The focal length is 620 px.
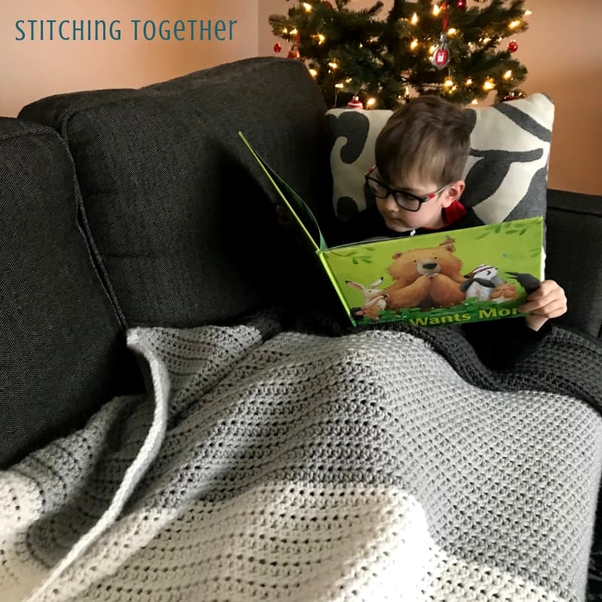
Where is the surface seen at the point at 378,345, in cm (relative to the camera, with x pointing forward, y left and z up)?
(87, -11, -6)

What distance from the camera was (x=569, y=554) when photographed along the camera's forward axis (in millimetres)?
735

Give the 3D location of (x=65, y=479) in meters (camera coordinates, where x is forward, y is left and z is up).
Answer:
(0.79, 0.30, -0.23)

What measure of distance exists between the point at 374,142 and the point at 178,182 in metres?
0.45

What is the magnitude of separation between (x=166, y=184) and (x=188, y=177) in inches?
1.7

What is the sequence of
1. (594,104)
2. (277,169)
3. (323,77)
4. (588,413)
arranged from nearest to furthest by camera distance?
1. (588,413)
2. (277,169)
3. (323,77)
4. (594,104)

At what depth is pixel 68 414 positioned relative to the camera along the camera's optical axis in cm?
87

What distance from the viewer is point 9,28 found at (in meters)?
1.66

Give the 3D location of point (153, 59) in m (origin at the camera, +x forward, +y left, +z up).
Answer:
(2.14, 0.51, 0.83)

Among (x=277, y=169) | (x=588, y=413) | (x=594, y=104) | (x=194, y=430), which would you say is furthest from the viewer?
(x=594, y=104)

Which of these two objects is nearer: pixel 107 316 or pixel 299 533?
pixel 299 533

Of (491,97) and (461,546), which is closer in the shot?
(461,546)

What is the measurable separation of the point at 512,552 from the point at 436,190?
59cm

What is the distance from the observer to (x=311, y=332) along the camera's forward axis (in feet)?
3.40

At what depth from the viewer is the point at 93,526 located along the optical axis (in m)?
0.71

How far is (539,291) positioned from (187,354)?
0.55 meters

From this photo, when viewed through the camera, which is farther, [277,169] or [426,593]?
[277,169]

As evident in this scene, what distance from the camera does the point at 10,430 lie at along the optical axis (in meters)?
0.80

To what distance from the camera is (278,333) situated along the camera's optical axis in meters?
1.04

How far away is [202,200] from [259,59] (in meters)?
0.47

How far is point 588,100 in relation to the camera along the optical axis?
2.31m

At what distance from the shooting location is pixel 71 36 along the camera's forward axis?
1846mm

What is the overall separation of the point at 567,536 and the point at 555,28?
2.04 meters
